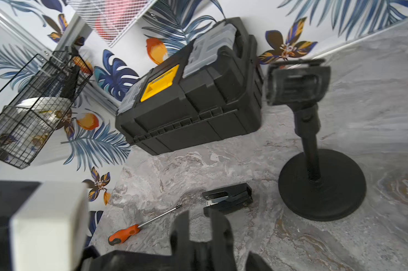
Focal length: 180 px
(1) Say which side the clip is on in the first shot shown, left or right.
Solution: right
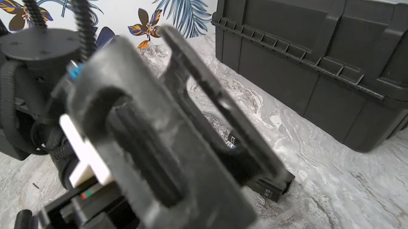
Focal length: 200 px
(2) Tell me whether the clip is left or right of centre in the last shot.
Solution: right
